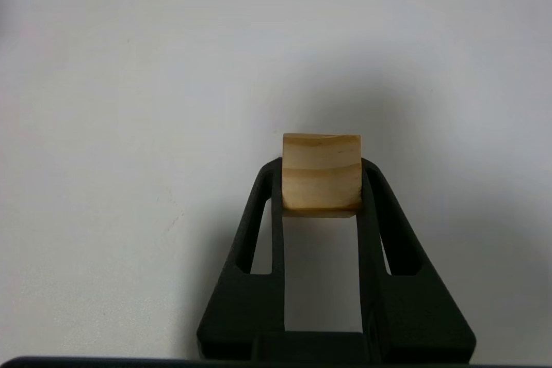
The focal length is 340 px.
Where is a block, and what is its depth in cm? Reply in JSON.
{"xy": [320, 172], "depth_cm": 11.9}
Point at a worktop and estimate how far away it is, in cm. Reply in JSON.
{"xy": [82, 151], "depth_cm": 14.6}
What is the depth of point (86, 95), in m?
0.15
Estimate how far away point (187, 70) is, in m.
0.17
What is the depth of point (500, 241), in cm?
17.0
